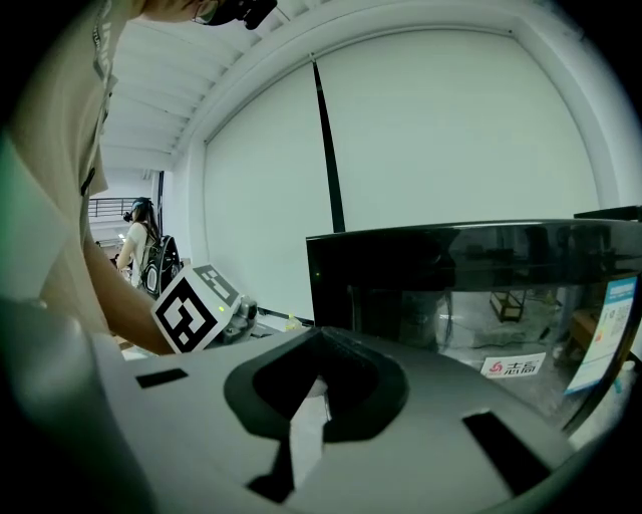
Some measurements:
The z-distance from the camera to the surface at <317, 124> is 0.78 m.
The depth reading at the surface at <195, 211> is 1.49 m.
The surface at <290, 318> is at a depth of 0.93 m.
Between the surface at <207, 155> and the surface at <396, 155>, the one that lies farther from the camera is the surface at <207, 155>.
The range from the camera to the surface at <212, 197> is 1.43 m.
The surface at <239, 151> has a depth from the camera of 1.14 m.
